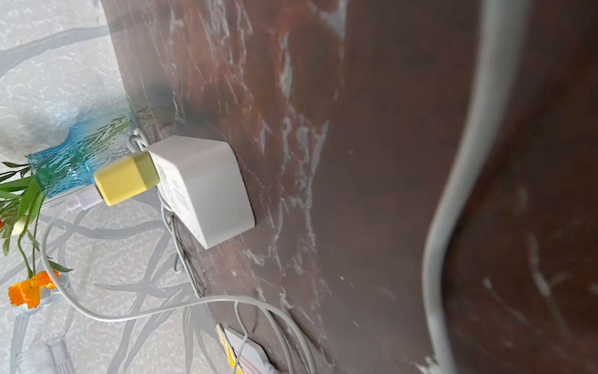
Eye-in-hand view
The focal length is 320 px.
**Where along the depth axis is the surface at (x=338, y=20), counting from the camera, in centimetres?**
About 7.8 centimetres from the camera.

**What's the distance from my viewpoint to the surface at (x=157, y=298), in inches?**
Somewhere near 28.6 inches.

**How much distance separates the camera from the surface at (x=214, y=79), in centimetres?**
Close to 15.3 centimetres.

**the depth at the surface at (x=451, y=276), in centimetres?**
Roughly 7.9 centimetres from the viewpoint.

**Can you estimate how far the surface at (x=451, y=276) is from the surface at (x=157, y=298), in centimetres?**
I'd say 78.6 centimetres.

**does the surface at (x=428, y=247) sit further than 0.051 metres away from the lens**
yes

